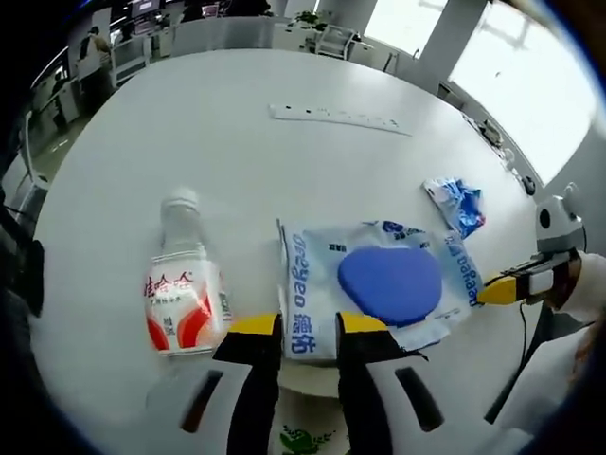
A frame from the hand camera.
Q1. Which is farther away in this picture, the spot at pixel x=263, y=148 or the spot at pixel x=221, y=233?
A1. spot at pixel x=263, y=148

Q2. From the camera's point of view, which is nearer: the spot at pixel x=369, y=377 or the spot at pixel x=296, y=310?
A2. spot at pixel x=369, y=377

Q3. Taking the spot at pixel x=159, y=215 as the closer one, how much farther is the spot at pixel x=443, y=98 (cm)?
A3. 125.2

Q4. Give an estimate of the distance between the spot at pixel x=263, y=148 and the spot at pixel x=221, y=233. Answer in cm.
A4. 12.2

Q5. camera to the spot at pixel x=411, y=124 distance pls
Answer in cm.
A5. 39.9

